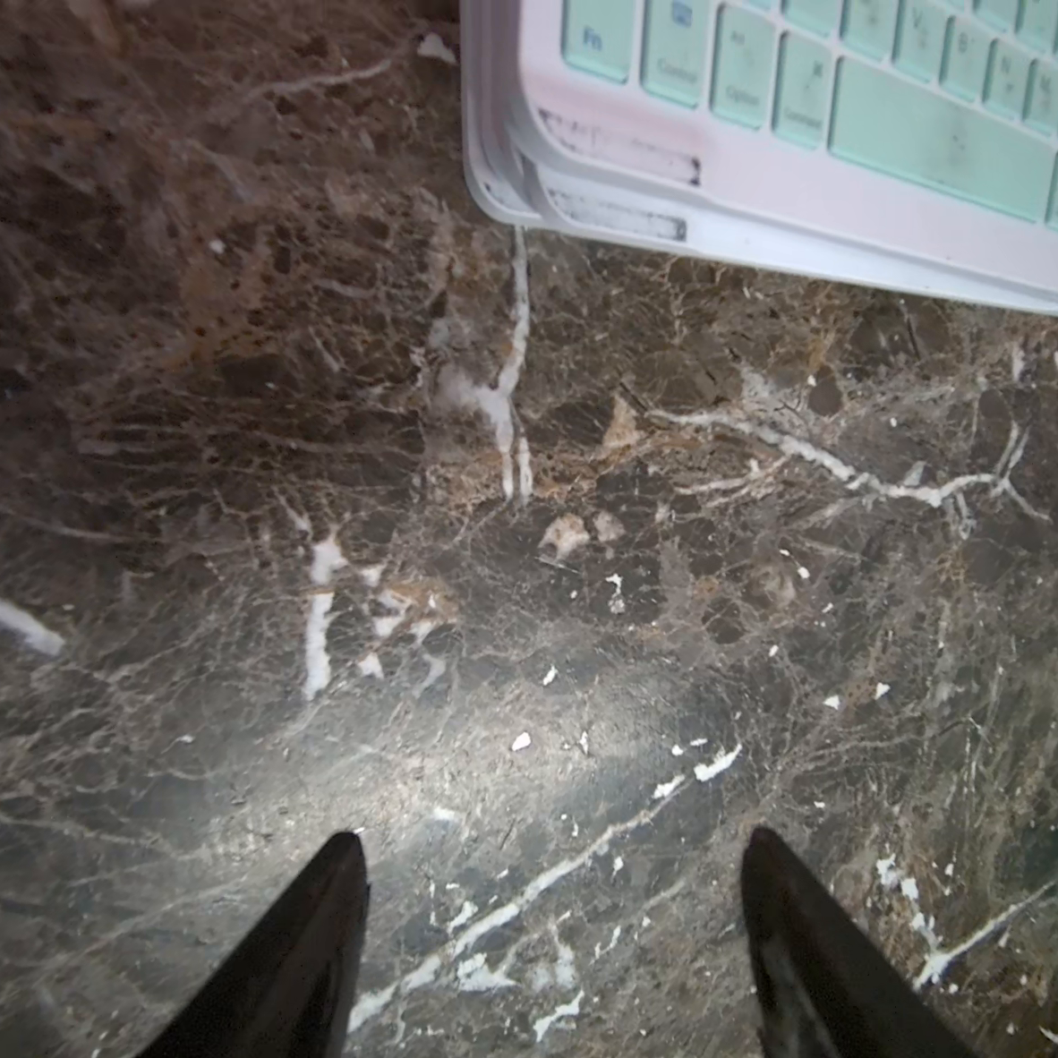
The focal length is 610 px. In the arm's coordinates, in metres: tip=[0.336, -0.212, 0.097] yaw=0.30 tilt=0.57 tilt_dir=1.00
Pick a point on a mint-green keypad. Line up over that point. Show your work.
Mint-green keypad: at (745, 38)
Spot straight below the gripper: (422, 685)
Offset right in the picture ≈ 0.061 m
Offset up in the picture ≈ 0.142 m
Picture right, in the arm's axes = (cos(yaw), sin(yaw)) = (cos(0.30), sin(0.30)) = (0.955, 0.296)
Picture up, in the arm's axes = (-sin(yaw), cos(yaw)) = (-0.296, 0.955)
Move = offset right * picture right + offset up * picture up = 0.061 * (0.955, 0.296) + 0.142 * (-0.296, 0.955) = (0.016, 0.154) m
Goal = tip + move = (0.336, -0.212) + (0.016, 0.154) = (0.352, -0.058) m
Length of the move = sqrt(0.016^2 + 0.154^2) = 0.155 m
Lined up before moving (within 0.02 m)? 0.155 >= 0.02, so no
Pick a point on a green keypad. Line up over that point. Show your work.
Green keypad: at (673, 54)
Spot straight below the gripper: (422, 685)
Offset right in the picture ≈ 0.043 m
Offset up in the picture ≈ 0.135 m
Picture right, in the arm's axes = (cos(yaw), sin(yaw)) = (cos(0.30), sin(0.30)) = (0.955, 0.296)
Picture up, in the arm's axes = (-sin(yaw), cos(yaw)) = (-0.296, 0.955)
Move = offset right * picture right + offset up * picture up = 0.043 * (0.955, 0.296) + 0.135 * (-0.296, 0.955) = (0.001, 0.142) m
Goal = tip + move = (0.336, -0.212) + (0.001, 0.142) = (0.337, -0.070) m
Length of the move = sqrt(0.001^2 + 0.142^2) = 0.142 m
Lined up before moving (within 0.02 m)? 0.142 >= 0.02, so no
